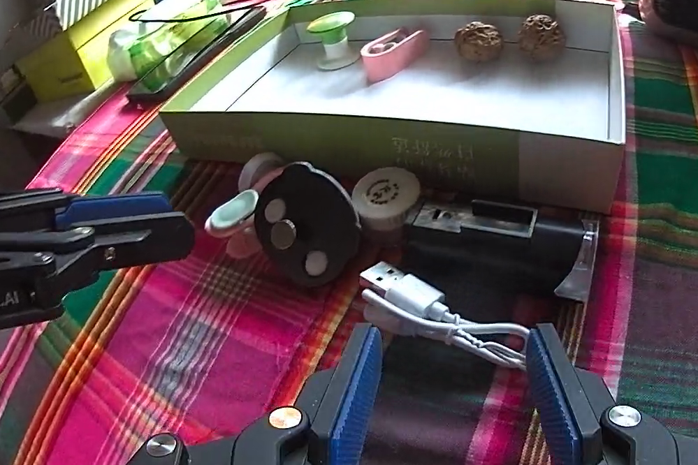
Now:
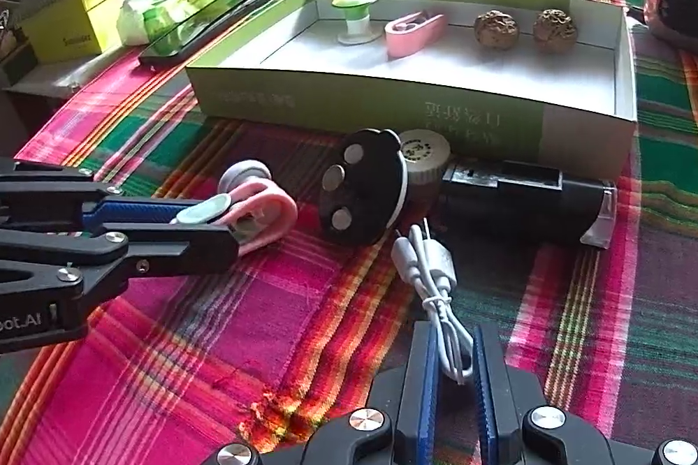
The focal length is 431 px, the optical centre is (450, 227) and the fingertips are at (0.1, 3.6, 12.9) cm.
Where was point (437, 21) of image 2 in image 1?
[416, 38]
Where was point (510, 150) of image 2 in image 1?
[487, 183]
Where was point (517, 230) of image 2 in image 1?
[491, 280]
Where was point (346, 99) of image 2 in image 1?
[313, 137]
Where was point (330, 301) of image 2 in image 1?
[300, 361]
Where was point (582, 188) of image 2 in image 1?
[557, 234]
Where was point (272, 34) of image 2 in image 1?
[249, 66]
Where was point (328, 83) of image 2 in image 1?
[293, 122]
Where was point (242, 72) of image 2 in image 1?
[209, 115]
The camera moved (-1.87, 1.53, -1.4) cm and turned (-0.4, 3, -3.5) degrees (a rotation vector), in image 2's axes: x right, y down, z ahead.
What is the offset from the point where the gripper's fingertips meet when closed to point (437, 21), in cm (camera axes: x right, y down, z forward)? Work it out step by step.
In image 1: (416, 38)
Lens distortion: large, but it mostly cancels out here
Without the rotation = (416, 38) rotated by (0.4, -3, 3.5) degrees = (405, 31)
Disparity in x = 405 - 437 = -32 px
Pixels from centre = 405 - 450 = -45 px
Depth = (focal length * move right - pixels from centre * move ahead) / disparity = (431 * (-1.87) - (-45) * (-1.4)) / (-32) = (-805.97 - 63) / (-32) = -868.97 / (-32) = 27.2 cm
Right of the camera ~ -0.8 cm
Down from the camera ~ -14.2 cm
Offset = (right, down, depth) - fingertips = (-0.8, -14.2, 27.2) - (0.1, 3.6, 12.9) = (-0.9, -17.8, 14.3) cm
Is that point where the fingertips would close? no
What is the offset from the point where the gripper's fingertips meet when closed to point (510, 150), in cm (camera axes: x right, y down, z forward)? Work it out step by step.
In image 1: (487, 183)
Lens distortion: small
Without the rotation = (487, 183) rotated by (0.4, -3, 3.5) degrees = (467, 182)
Disparity in x = 467 - 510 = -43 px
Pixels from centre = 467 - 450 = 17 px
Depth = (focal length * move right - pixels from centre * move ahead) / disparity = (431 * (-1.87) - 17 * (-1.4)) / (-43) = (-805.97 - (-23.8)) / (-43) = -782.17 / (-43) = 18.2 cm
Right of the camera = (x - centre x) * depth / focal length = (510 - 450) * 18.2 / 431 = 2.5 cm
Down from the camera = (y - centre y) * depth / focal length = (150 - 227) * 18.2 / 431 = -3.3 cm
Offset = (right, down, depth) - fingertips = (2.5, -3.3, 18.2) - (0.1, 3.6, 12.9) = (2.4, -6.9, 5.3) cm
Is that point where the fingertips would close? no
